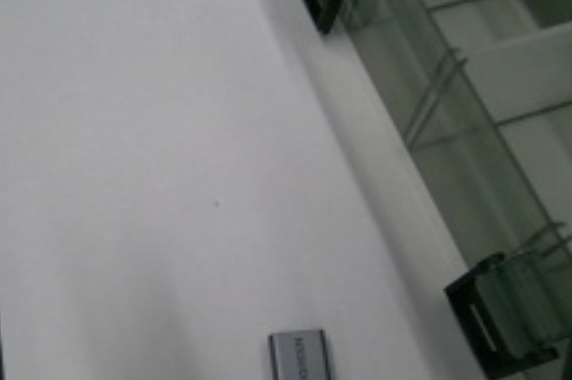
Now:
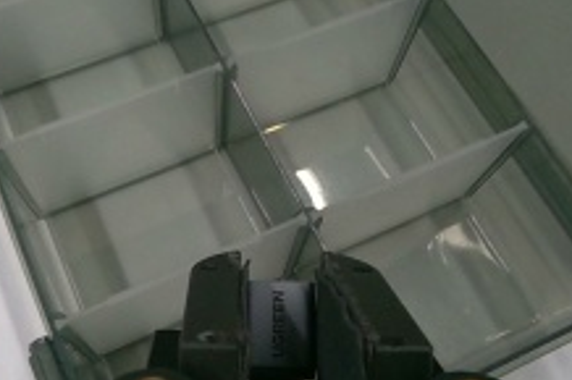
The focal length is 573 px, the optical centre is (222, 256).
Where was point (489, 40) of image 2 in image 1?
out of view
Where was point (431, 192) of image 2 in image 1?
out of view
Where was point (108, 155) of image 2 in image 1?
[513, 87]
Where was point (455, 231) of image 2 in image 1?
out of view
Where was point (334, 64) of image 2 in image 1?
out of view
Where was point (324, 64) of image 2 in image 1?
out of view
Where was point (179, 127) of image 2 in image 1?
out of view
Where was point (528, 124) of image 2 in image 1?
out of view
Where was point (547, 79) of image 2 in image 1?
out of view
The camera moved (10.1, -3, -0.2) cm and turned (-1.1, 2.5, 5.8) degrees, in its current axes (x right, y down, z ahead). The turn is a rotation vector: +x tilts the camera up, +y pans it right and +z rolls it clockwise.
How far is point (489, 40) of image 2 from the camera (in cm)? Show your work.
Same point in image 1: out of view, so can't triangulate
Depth by eye ≈ 20.3 cm
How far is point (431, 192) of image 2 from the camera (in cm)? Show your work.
Same point in image 1: out of view, so can't triangulate
Depth by eye ≈ 16.0 cm
